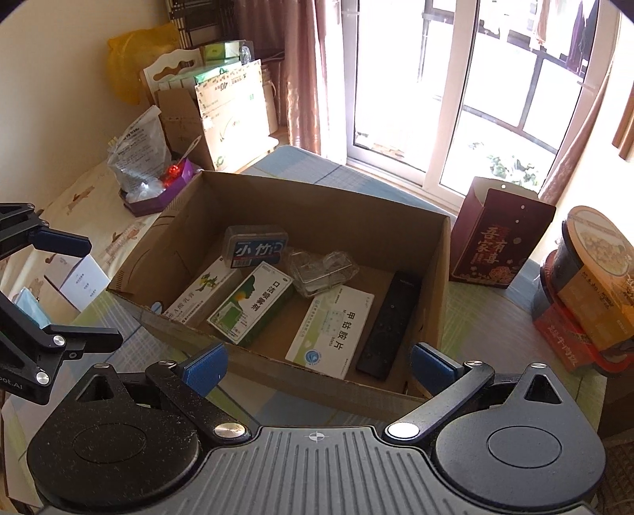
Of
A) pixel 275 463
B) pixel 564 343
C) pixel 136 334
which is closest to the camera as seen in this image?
pixel 275 463

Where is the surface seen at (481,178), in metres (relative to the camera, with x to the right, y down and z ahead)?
(0.218, -0.126, 0.333)

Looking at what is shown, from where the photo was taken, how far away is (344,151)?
5.801 ft

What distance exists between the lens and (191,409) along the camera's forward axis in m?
0.064

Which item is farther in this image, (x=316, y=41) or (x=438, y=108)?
(x=438, y=108)

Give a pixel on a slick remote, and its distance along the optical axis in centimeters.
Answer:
[390, 325], 35.9 centimeters

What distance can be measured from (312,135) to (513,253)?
137.4cm

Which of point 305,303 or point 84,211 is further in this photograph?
point 84,211

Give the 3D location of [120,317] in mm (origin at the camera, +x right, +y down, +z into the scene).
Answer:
(-309, 68, 389)

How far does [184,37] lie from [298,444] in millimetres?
1796

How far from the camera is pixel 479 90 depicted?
1683 mm

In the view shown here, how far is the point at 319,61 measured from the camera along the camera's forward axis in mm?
1169

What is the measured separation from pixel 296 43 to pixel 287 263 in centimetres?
128.2

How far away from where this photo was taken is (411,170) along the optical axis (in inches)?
66.90

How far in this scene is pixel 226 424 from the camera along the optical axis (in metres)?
0.060

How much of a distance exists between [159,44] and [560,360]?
1754 millimetres

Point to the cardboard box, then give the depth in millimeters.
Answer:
[442,285], 260 millimeters

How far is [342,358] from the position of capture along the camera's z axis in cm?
32.6

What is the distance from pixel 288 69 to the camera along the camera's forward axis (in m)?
1.203
